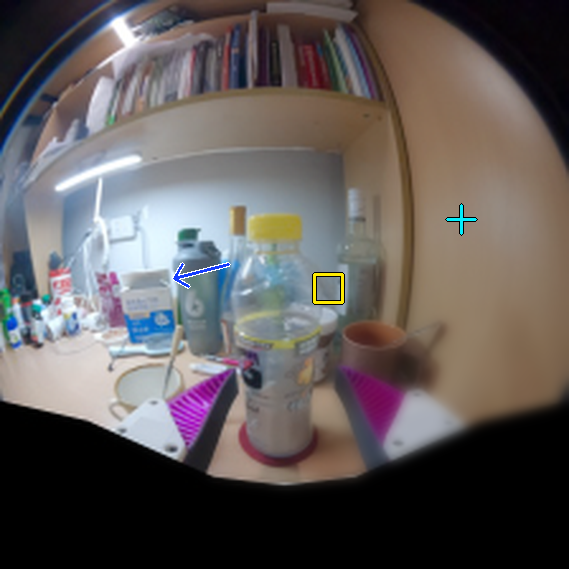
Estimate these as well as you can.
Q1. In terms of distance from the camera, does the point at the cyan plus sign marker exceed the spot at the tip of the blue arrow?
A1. Nope.

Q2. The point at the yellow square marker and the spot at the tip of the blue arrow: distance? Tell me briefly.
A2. They're about 0.52 m apart.

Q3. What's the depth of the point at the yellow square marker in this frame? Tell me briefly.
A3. That's 0.74 m.

